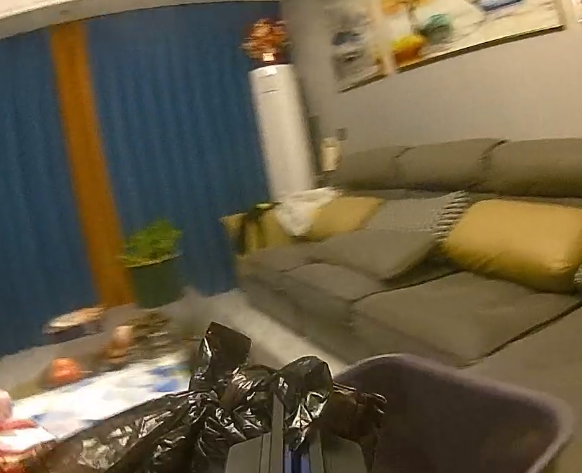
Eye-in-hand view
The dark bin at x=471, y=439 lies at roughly 32 cm from the camera.
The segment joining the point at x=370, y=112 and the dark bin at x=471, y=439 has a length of 278 cm.
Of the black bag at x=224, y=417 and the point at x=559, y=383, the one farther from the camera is the point at x=559, y=383.
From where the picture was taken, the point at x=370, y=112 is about 287 cm away.
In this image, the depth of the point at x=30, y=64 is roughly 276 cm.
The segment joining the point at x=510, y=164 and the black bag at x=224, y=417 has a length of 189 cm.
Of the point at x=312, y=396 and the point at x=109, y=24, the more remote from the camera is the point at x=109, y=24.
